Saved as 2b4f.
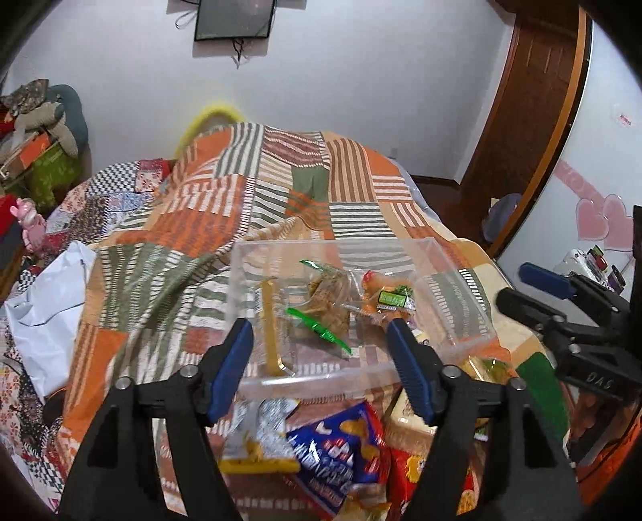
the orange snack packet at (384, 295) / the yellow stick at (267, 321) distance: 0.114 m
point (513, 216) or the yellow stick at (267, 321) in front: the yellow stick at (267, 321)
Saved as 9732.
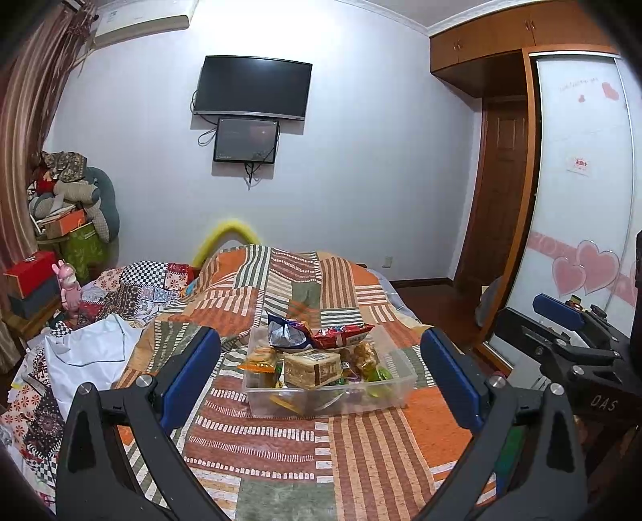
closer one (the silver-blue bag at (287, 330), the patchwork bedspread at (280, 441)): the patchwork bedspread
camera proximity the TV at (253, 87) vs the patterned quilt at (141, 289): the patterned quilt
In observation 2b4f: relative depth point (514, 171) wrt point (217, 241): 1.097 m
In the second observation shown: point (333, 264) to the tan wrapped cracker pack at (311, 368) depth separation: 0.646 m
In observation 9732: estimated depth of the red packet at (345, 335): 0.352 m
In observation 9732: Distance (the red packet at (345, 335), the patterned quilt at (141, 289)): 0.925 m
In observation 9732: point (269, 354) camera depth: 0.341 m
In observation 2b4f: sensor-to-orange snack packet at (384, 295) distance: 0.229 m
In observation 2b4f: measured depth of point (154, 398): 0.059 m
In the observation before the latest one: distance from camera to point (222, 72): 0.958 m
